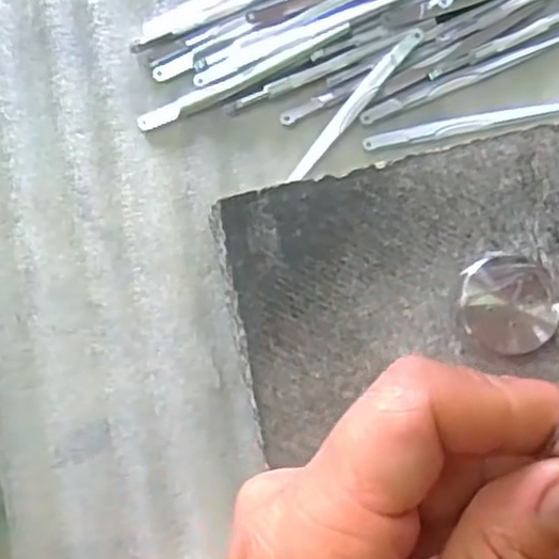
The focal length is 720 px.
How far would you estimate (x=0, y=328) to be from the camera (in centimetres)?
31.9

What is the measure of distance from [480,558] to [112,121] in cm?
25.2

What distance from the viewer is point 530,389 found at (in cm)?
14.7

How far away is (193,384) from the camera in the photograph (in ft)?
1.024

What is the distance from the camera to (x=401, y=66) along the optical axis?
1.049 feet

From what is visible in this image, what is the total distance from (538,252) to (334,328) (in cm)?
8.0

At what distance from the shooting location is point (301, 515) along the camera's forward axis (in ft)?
0.448

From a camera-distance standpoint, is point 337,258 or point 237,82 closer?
point 337,258

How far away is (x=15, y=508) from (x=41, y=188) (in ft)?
0.453

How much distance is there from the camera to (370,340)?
0.259 meters

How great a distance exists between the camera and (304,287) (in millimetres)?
261

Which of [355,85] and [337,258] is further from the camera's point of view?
[355,85]

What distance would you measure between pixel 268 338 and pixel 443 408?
0.124 meters

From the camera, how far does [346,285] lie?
0.261m

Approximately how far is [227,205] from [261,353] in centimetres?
5.5

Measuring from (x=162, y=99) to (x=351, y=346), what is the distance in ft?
0.484

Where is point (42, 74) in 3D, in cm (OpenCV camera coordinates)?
(-10.9, -9.4, 32.9)

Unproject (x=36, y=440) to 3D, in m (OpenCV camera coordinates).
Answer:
(-0.104, 0.069, 0.314)

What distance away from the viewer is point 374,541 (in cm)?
13.4

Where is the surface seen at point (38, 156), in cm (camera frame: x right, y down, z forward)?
(-10.9, -5.6, 32.7)

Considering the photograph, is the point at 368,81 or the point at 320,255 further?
the point at 368,81

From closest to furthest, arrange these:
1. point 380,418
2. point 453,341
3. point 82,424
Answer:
point 380,418, point 453,341, point 82,424

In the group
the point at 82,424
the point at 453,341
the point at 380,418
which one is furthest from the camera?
the point at 82,424
